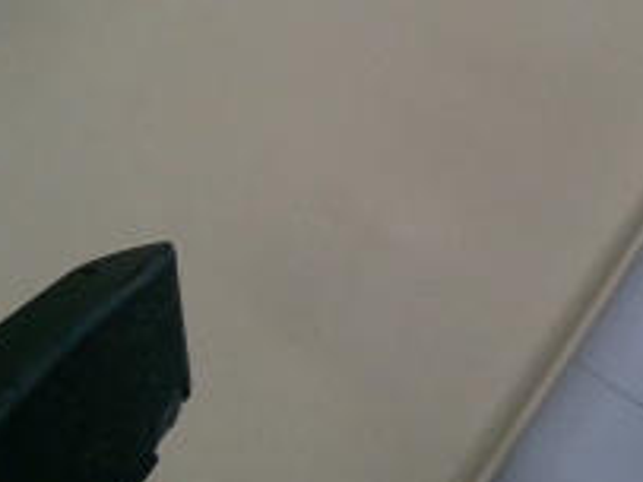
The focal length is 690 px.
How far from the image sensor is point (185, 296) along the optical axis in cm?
21.8

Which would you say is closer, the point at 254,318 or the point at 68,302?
the point at 68,302

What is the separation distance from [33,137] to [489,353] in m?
0.173

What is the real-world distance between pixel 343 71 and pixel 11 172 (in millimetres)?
116

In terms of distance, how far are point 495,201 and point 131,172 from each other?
12.1 cm

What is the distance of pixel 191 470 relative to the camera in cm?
19.7

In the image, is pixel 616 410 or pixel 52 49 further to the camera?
pixel 52 49

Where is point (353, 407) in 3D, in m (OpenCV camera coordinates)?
(0.010, 0.046, 0.194)

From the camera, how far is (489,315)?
0.646ft

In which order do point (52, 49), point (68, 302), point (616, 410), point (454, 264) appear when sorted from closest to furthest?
1. point (68, 302)
2. point (616, 410)
3. point (454, 264)
4. point (52, 49)

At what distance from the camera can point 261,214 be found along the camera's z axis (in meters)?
0.227

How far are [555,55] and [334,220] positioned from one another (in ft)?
0.318

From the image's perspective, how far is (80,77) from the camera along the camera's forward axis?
0.266 meters

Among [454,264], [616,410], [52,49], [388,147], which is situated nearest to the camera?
[616,410]

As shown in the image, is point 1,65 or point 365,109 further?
point 1,65

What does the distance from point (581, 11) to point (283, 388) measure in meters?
0.165

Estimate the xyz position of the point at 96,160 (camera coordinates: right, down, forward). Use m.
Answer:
(-0.073, -0.027, 0.248)

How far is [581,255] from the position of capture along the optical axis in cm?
19.8

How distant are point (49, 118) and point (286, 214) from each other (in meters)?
0.096

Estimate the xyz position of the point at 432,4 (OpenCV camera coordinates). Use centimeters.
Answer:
(4.1, -8.8, 25.0)

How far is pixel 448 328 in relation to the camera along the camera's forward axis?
0.649 ft

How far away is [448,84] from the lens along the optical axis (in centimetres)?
23.4

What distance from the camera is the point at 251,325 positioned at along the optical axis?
211 millimetres
